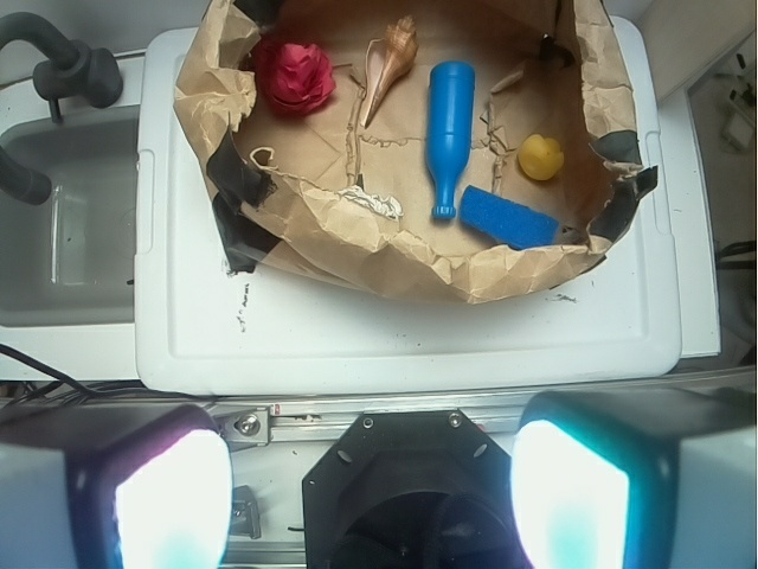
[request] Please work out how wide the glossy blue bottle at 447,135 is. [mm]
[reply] 33 mm
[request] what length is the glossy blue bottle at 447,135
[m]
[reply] 0.117 m
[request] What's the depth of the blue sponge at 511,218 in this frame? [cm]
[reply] 28.0 cm
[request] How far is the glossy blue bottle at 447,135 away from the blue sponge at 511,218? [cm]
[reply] 7.8 cm
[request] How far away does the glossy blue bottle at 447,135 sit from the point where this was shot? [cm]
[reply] 29.0 cm
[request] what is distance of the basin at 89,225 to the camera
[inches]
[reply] 12.9 in
